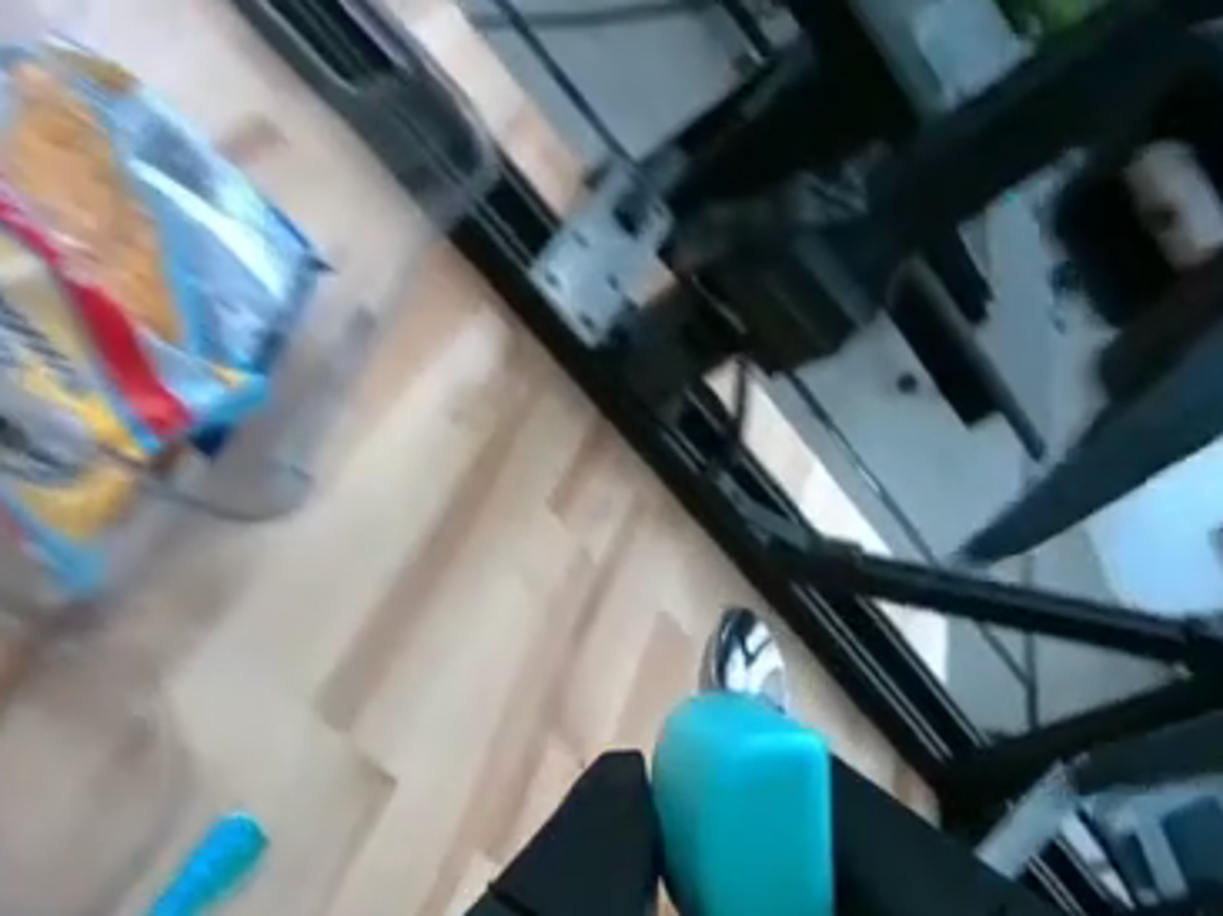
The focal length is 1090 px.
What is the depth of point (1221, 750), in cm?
17.4
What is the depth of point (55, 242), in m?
0.31
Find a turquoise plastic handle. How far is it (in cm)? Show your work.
Location: (740, 773)
Opposite edges: (664, 838), (831, 833)
Size in pixels = sqrt((831 - 664)**2 + (838 - 833)**2) = 167 px
Real size ~ 1.3 cm
Distance from the camera = focal length * real size / size in pixels = 1090 * 1.3 / 167 = 8.5 cm
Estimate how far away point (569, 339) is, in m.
0.59
